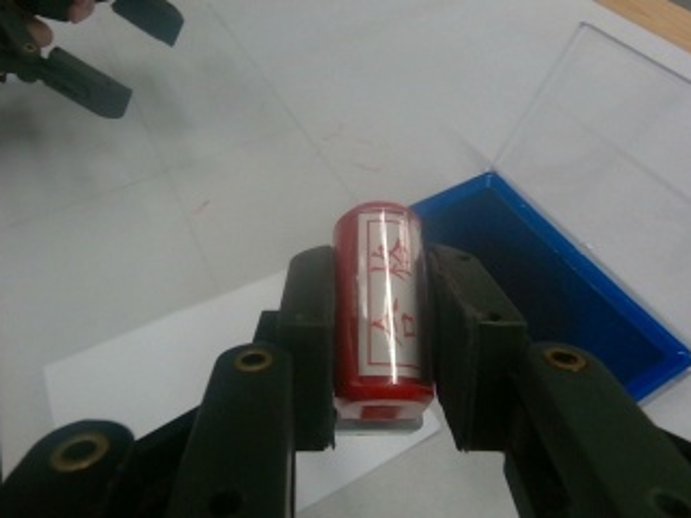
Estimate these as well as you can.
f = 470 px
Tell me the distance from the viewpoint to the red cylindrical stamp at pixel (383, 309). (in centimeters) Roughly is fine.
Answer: 9 cm
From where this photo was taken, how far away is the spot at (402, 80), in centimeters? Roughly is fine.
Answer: 34 cm
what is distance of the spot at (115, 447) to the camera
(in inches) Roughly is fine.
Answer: 2 in
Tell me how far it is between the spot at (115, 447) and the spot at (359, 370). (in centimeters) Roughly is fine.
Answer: 4 cm
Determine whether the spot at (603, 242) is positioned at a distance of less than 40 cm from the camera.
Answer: Yes
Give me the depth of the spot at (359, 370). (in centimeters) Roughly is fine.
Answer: 8 cm
